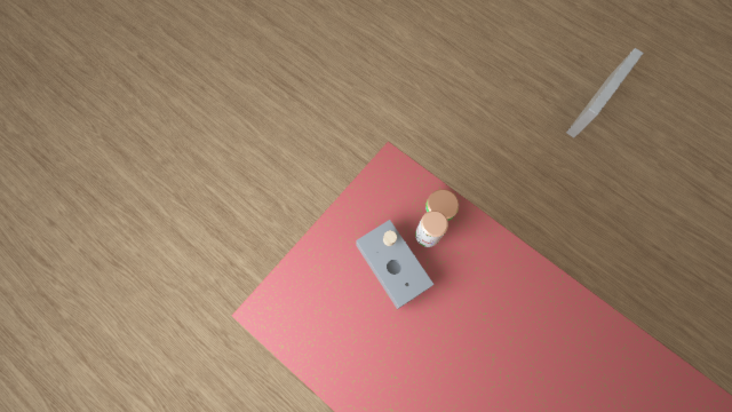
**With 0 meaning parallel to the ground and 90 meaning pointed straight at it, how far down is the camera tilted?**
72°.

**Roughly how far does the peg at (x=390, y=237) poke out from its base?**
1.2 inches.

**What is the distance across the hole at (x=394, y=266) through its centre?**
1.5 inches.

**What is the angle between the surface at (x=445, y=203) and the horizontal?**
0°.

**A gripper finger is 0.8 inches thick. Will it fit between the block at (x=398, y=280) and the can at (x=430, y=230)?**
Yes.

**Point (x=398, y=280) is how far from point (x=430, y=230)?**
5.7 inches.

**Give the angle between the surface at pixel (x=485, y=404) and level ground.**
0°.

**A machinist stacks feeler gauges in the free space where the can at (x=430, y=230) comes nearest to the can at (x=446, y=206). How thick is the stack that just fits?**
0.5 inches.

